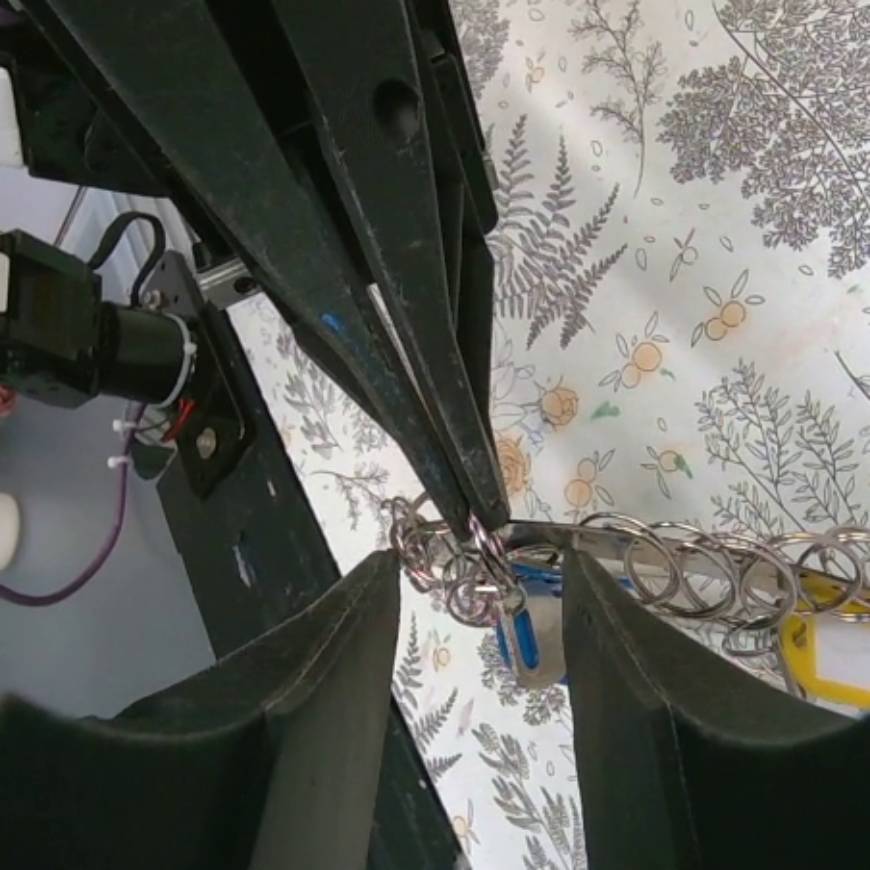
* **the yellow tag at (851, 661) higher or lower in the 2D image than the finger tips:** lower
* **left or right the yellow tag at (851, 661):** right
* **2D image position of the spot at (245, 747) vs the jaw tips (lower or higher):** lower
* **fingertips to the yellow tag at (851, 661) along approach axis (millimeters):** 25
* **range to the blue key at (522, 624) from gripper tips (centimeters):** 3
